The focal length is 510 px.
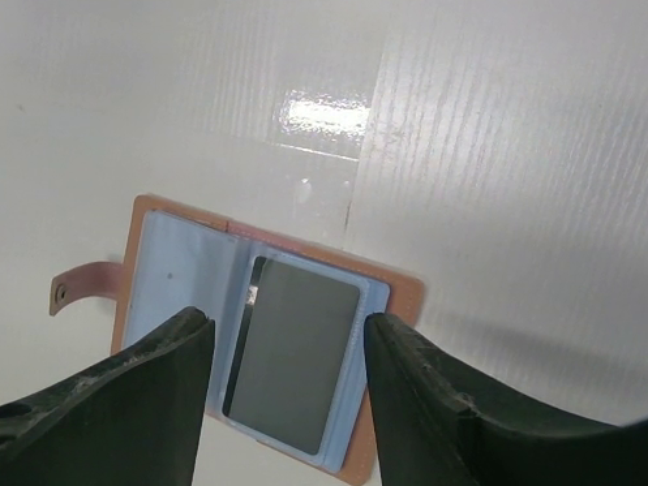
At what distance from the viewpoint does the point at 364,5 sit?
0.230 metres

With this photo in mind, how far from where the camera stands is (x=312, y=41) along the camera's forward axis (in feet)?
0.783

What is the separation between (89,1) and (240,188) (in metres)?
0.141

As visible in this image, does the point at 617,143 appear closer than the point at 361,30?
Yes

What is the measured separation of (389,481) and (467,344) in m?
0.120

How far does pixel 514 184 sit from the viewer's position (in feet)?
0.701

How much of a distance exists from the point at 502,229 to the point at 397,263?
0.152ft

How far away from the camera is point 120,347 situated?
0.281m

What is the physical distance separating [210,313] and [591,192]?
18.0 centimetres

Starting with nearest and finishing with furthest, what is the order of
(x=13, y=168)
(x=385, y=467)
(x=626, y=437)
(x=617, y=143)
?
1. (x=626, y=437)
2. (x=385, y=467)
3. (x=617, y=143)
4. (x=13, y=168)

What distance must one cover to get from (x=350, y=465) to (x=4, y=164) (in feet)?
0.888

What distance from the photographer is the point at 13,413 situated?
0.223 ft

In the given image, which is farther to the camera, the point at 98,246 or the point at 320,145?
the point at 98,246

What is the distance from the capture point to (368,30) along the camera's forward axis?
9.05 inches

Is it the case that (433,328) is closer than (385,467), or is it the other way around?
(385,467)

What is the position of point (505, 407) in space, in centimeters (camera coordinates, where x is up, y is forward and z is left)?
(-2.5, 7.8, -2.7)

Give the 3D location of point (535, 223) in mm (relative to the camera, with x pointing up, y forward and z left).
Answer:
(8, 212, -85)

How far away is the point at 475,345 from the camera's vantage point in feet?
0.727

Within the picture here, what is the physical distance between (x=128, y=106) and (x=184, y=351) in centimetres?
20.4

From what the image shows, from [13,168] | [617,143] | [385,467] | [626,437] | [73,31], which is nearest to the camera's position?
[626,437]

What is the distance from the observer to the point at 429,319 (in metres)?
0.228

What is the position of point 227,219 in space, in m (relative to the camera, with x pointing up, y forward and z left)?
(0.012, 0.258, 0.049)

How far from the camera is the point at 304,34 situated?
0.786 ft
